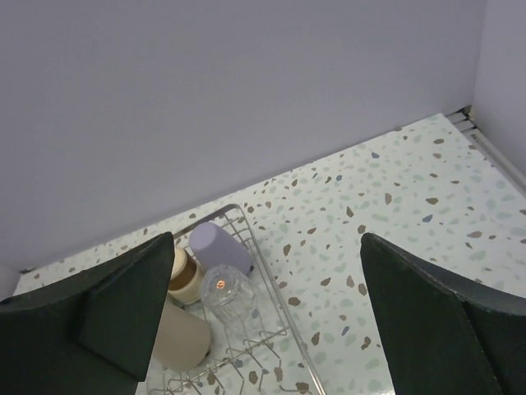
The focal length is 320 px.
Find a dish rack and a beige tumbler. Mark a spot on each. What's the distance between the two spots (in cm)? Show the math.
Dish rack: pixel (265, 361), depth: about 49.2 cm
Beige tumbler: pixel (183, 339), depth: about 46.6 cm
Difference across the image: about 12.7 cm
Depth difference = 49.2 - 46.6 = 2.6 cm
Total distance = sqrt(difference across the image^2 + depth difference^2) = sqrt(12.7^2 + 2.6^2) = 13.0 cm
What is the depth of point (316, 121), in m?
0.654
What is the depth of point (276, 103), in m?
0.613
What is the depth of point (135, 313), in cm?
10.6
